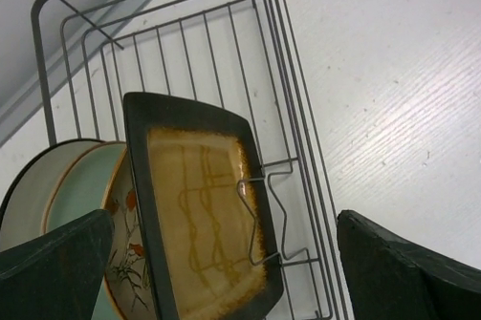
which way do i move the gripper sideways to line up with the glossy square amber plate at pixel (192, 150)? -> left
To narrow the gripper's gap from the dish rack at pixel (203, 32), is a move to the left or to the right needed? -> left
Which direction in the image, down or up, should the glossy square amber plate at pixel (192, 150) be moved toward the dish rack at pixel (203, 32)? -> up
